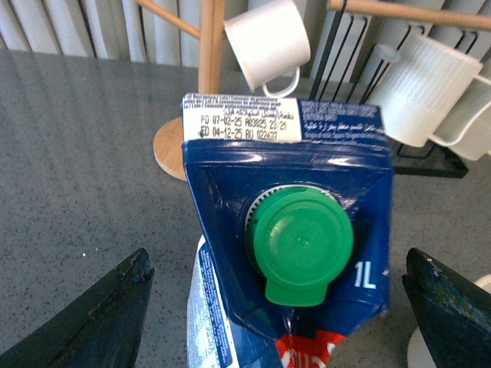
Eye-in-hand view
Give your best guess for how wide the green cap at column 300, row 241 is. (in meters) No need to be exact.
0.03 meters

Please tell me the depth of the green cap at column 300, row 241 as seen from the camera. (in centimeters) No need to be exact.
8 centimeters

